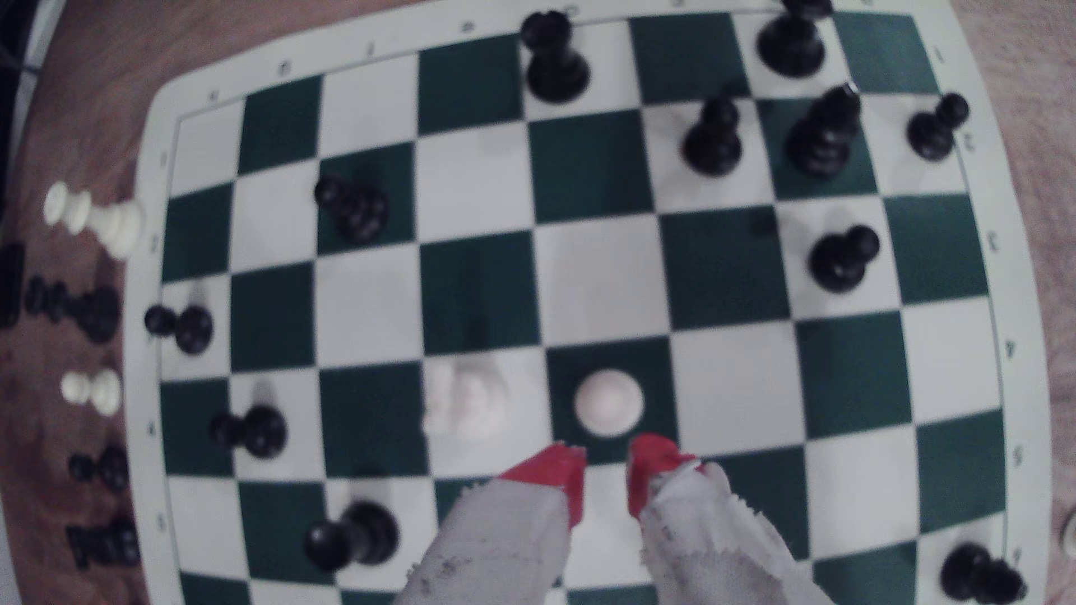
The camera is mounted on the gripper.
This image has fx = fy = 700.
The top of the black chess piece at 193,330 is 2.9 cm above the table.
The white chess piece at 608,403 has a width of 1.9 cm.
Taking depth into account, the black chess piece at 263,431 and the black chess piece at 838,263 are 17.9 cm apart.
